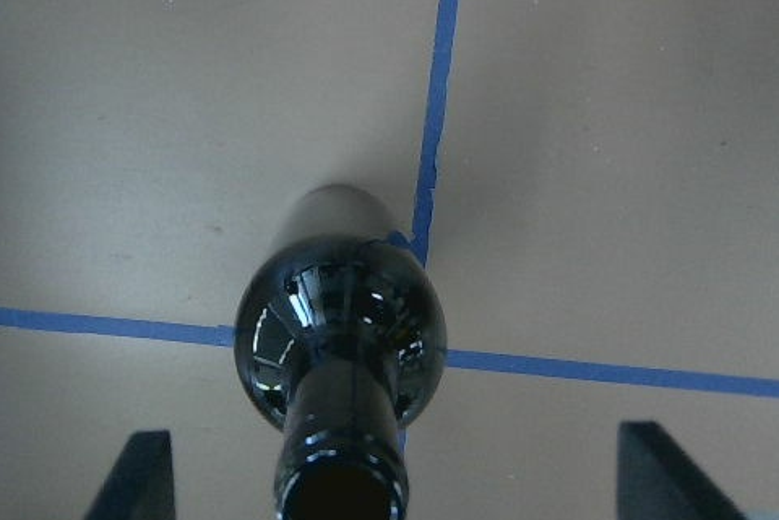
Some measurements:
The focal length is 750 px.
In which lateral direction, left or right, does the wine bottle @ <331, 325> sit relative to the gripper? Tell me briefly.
Left, I think.
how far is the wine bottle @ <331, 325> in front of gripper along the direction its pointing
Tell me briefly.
It's 7 cm.
